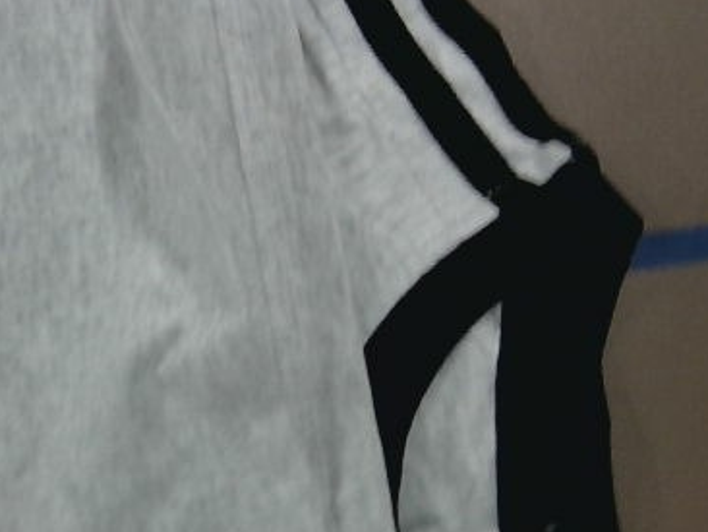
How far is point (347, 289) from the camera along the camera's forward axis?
0.226 m

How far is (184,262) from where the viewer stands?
0.224 metres

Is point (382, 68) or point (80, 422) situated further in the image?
point (382, 68)

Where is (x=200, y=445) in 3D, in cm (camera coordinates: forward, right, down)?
(21.4, -3.7, 4.4)

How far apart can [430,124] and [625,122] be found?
5.3cm

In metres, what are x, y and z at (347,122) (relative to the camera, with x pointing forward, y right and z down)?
(0.236, -0.002, -0.038)

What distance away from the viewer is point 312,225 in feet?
0.751

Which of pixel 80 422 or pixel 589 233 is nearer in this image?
pixel 80 422

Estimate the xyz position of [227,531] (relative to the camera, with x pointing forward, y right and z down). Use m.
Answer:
(0.211, -0.030, 0.063)

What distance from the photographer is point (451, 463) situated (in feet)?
0.719

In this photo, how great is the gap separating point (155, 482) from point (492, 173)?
115 millimetres

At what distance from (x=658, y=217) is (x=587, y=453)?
6.5 centimetres

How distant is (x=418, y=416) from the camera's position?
0.221 m

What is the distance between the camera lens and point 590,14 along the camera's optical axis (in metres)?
0.250

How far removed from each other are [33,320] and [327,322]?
0.073 m

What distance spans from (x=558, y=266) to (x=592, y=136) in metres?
0.038

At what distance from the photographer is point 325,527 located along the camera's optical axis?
0.212 metres

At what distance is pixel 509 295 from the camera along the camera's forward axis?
22.9 cm

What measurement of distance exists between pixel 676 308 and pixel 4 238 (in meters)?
0.172

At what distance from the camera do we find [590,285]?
231 mm
